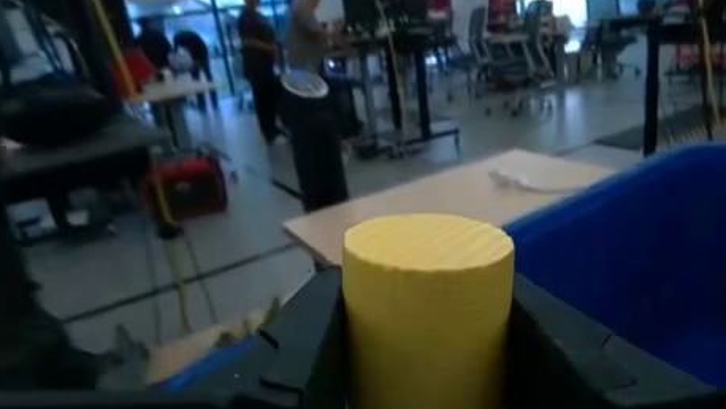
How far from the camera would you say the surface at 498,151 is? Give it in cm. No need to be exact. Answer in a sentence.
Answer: The surface at 498,151 sits 358 centimetres from the camera.
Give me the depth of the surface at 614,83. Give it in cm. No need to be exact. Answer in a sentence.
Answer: Seen from the camera, the surface at 614,83 lies at a depth of 506 centimetres.
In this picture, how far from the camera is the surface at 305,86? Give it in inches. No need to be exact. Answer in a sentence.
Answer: Looking through the camera, the surface at 305,86 is about 53 inches away.
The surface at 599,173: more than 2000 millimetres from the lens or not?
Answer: No
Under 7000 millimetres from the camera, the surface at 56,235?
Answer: Yes
